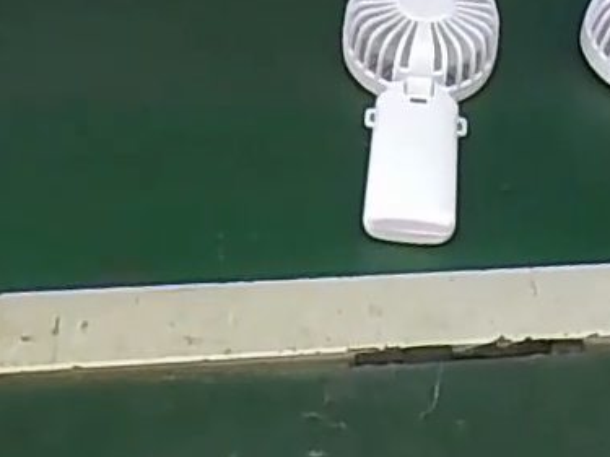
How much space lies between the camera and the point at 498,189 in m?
0.48

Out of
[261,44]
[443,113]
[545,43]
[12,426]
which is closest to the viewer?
[12,426]

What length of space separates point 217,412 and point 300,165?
0.436 ft

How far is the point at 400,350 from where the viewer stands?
417mm

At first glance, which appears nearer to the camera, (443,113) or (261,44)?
(443,113)

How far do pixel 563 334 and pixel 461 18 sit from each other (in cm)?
18.9

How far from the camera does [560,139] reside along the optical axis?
0.51 m

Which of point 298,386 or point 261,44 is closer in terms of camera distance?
point 298,386

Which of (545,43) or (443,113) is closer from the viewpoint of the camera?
(443,113)

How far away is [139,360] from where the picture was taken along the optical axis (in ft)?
1.35

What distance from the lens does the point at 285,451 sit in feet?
1.28

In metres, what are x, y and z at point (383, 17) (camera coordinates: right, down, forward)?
(0.043, -0.116, 0.507)

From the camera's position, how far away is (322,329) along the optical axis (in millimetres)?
420

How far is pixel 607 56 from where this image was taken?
0.52 meters

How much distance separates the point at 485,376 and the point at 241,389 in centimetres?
10.7

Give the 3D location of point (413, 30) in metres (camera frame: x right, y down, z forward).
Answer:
(0.059, -0.107, 0.496)

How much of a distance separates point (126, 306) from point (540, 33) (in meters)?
0.30

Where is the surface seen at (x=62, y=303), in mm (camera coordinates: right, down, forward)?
(-105, 33, 424)

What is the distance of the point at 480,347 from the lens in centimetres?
41.8

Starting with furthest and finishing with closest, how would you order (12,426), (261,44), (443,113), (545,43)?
(261,44) > (545,43) > (443,113) > (12,426)

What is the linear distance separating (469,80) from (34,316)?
0.25 m

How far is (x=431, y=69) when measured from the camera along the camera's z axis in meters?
0.49

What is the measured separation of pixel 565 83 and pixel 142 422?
0.30 m
